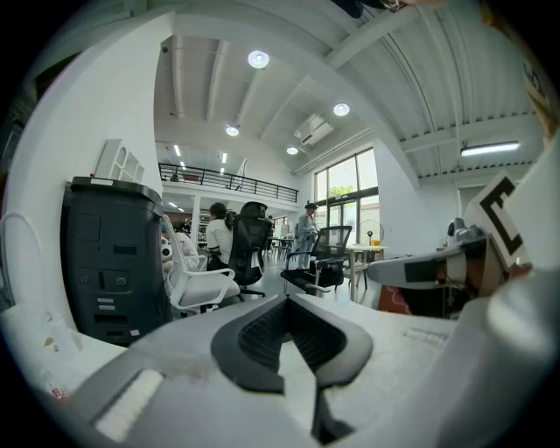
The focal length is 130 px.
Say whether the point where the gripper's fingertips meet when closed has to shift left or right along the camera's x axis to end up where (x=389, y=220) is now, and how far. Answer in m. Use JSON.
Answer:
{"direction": "right", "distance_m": 3.175}

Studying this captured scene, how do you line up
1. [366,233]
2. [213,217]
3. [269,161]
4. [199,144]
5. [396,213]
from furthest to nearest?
[269,161] > [199,144] > [366,233] > [396,213] > [213,217]

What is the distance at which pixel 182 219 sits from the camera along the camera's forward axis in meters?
5.585

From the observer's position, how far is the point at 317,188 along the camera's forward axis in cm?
624.1

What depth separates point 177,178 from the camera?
474.0cm

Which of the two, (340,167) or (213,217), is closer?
(213,217)

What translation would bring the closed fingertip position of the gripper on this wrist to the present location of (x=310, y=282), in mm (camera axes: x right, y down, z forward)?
(225, 415, 929)

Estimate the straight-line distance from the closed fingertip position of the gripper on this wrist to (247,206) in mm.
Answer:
1198

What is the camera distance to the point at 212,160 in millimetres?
5286

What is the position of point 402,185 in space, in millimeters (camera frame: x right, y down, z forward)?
(3458, -1164, 2945)

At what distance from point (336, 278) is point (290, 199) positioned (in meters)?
5.940

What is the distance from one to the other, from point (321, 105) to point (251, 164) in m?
3.844

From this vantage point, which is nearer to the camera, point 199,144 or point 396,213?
point 396,213

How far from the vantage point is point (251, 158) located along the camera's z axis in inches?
227.38

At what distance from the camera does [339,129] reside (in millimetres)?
4290

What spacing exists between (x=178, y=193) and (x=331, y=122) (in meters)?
6.727

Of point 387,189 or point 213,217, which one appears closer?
point 213,217

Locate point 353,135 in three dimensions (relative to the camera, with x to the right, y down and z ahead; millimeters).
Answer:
(2513, -3234, 3805)

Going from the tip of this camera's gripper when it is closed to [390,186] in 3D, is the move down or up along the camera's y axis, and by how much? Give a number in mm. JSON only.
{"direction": "up", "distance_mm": 1244}

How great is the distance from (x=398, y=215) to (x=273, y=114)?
5.710m

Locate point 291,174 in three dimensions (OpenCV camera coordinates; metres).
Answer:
(0.516, -2.759, 6.756)

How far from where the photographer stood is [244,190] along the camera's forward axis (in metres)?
5.862

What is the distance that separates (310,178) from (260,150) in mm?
2795

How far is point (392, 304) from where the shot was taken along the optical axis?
3.252 feet

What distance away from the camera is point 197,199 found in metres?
4.911

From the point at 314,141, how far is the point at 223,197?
4588 mm

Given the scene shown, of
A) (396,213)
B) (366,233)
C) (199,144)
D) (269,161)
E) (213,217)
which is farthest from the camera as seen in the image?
(269,161)
